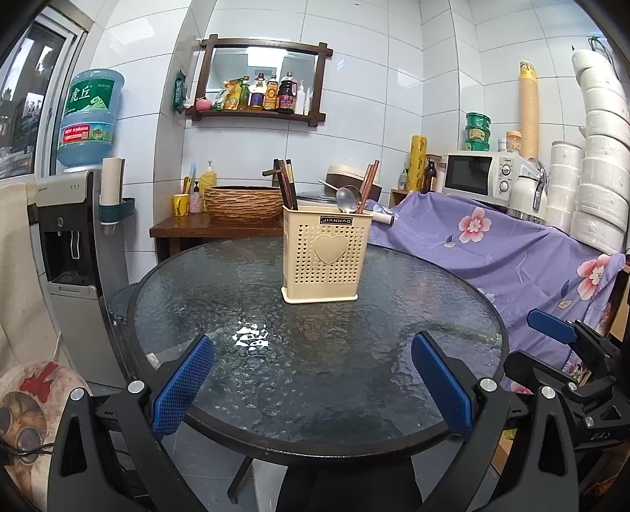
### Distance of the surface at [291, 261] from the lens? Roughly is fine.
Around 15 in.

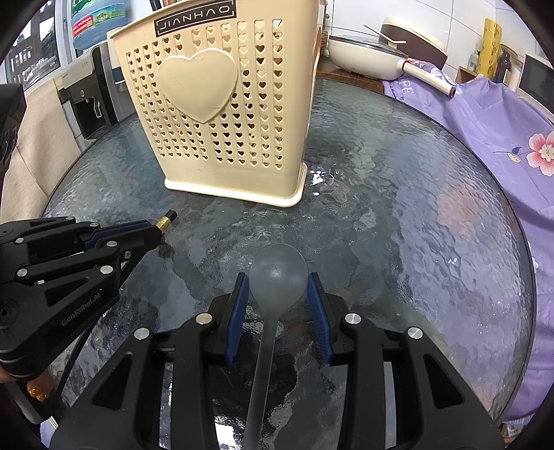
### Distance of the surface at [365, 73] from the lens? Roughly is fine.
Around 20 in.

